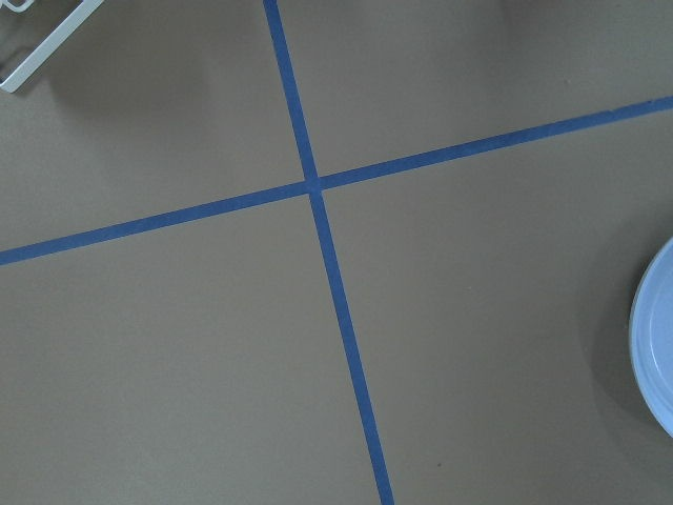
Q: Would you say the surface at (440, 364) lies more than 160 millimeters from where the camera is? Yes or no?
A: yes
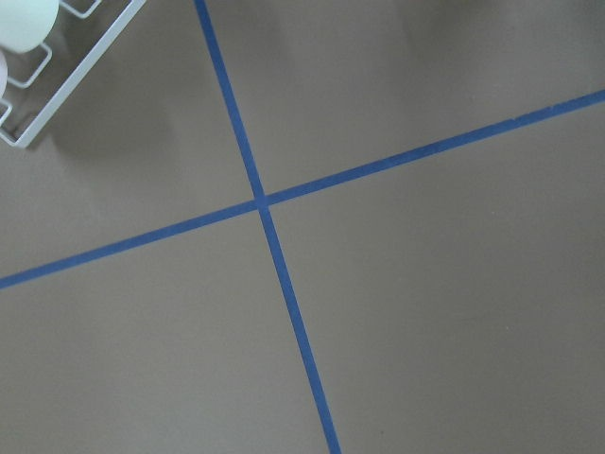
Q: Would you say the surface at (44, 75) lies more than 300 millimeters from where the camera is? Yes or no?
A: yes
